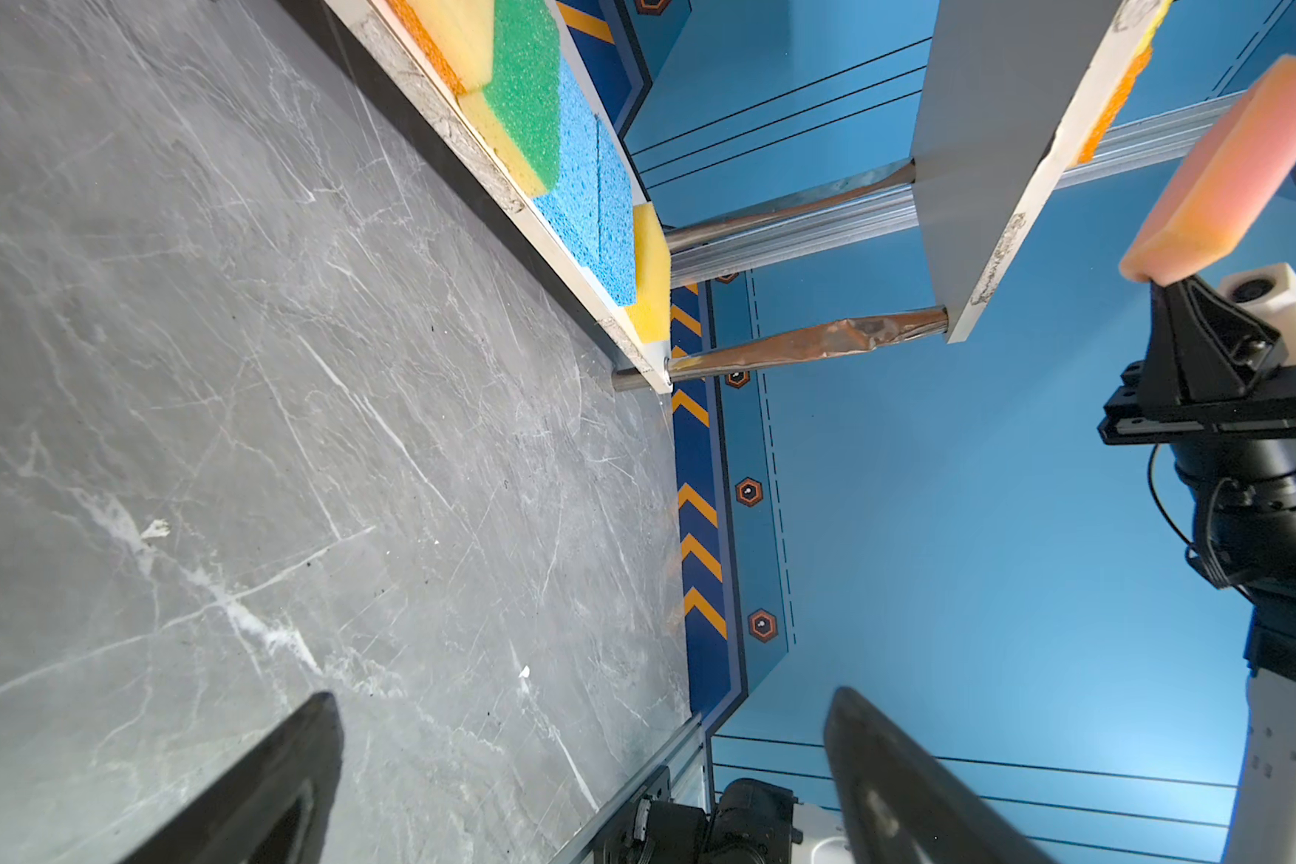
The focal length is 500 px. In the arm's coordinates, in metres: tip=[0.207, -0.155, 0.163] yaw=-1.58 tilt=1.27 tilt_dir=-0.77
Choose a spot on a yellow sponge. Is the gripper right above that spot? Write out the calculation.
Yellow sponge: at (650, 315)
Where the gripper would land: (123, 676)
Error right in the picture ≈ 0.294 m
Error up in the picture ≈ 0.249 m
Picture right, in the arm's axes = (cos(yaw), sin(yaw)) = (cos(-1.58), sin(-1.58)) = (-0.009, -1.000)
Picture up, in the arm's axes = (-sin(yaw), cos(yaw)) = (1.000, -0.009)
Move = error right × picture right + error up × picture up = 0.294 × (-0.009, -1.000) + 0.249 × (1.000, -0.009) = (0.246, -0.296) m
Target = tip + move = (0.207, -0.155) + (0.246, -0.296) = (0.453, -0.451) m
Distance to move = √(0.246² + (-0.296)²) = 0.385 m
Lined up (within 0.02 m)? 0.385 ≥ 0.02, so no
